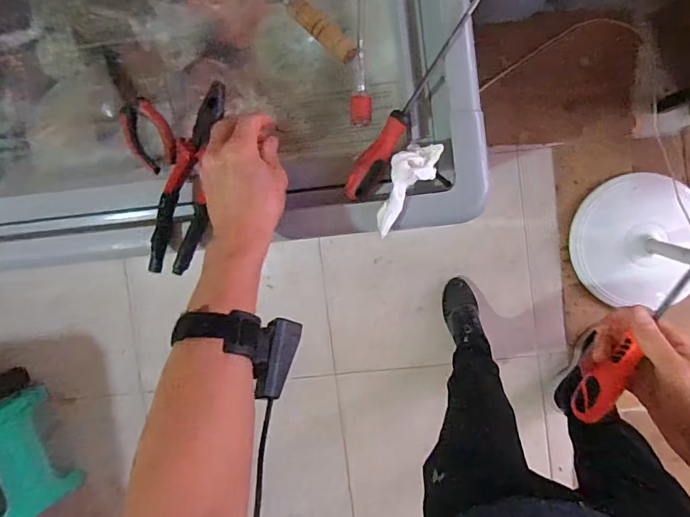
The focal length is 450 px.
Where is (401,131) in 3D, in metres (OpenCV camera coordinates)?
(0.060, -0.135, 0.466)

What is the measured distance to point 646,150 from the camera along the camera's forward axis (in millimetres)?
1074

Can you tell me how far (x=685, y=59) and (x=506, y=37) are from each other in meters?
0.448

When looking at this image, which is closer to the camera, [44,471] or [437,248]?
[437,248]

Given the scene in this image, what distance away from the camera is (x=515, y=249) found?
1225 mm

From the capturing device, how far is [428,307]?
1.357m

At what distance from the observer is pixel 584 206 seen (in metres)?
1.151

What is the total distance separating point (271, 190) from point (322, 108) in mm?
226

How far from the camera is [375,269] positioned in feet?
4.425

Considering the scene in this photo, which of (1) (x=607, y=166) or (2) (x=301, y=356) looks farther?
(2) (x=301, y=356)

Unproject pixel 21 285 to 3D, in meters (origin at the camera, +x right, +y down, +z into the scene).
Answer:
(-0.884, 0.062, 1.421)

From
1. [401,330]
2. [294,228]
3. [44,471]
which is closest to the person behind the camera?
[294,228]

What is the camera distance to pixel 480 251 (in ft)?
4.138

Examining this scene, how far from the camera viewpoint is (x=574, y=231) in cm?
116.9

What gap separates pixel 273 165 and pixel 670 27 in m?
1.101

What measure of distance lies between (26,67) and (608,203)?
1.238 m

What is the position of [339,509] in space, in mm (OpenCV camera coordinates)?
(-1, 721, 1441)

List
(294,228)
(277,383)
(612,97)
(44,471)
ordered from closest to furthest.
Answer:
(277,383) < (294,228) < (612,97) < (44,471)

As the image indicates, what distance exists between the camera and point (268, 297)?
1355mm

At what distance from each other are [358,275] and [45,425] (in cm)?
102.3

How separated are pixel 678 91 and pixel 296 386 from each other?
52.32 inches

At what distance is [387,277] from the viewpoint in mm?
1357
